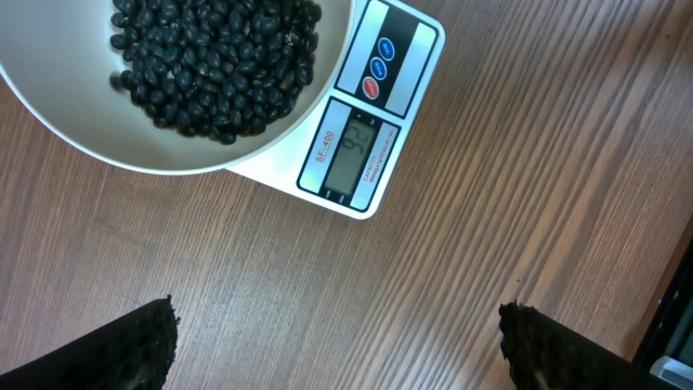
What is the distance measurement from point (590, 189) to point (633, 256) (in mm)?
71

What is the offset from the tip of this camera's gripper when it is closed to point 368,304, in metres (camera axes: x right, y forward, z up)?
(0.018, 0.188, -0.054)

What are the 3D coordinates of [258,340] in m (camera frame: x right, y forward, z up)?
(-0.072, 0.281, -0.116)

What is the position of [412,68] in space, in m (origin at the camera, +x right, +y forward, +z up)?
(0.045, 0.249, 0.091)

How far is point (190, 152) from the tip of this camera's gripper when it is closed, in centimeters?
14.9

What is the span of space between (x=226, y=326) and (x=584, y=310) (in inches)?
11.70

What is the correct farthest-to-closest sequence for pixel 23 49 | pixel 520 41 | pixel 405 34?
1. pixel 520 41
2. pixel 405 34
3. pixel 23 49

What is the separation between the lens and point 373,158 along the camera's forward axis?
0.254 m

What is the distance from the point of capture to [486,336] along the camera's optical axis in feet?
0.959

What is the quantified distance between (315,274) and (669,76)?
1.058 feet

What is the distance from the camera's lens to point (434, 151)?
27.3cm

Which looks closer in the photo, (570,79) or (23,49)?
(23,49)

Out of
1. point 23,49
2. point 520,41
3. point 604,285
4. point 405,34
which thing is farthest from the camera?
point 604,285

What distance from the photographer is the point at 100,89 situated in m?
0.200

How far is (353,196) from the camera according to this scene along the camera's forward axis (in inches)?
10.08

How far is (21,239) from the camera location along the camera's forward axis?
0.262 m

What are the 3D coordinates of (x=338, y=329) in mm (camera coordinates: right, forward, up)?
(-8, 284, -108)

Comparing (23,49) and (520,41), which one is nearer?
(23,49)

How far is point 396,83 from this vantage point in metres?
0.249

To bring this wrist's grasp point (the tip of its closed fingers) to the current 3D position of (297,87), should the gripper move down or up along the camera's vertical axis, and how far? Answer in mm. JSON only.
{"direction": "up", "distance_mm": 101}

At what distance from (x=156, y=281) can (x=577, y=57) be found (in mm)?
371

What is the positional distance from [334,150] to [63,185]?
20.5 centimetres

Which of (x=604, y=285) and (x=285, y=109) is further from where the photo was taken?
(x=604, y=285)

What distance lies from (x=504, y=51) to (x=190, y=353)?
1.121 feet

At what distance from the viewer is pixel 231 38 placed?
0.212 metres

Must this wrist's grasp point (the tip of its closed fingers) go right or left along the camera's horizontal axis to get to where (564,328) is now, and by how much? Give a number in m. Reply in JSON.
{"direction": "right", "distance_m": 0.049}

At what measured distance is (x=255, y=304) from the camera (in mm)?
278
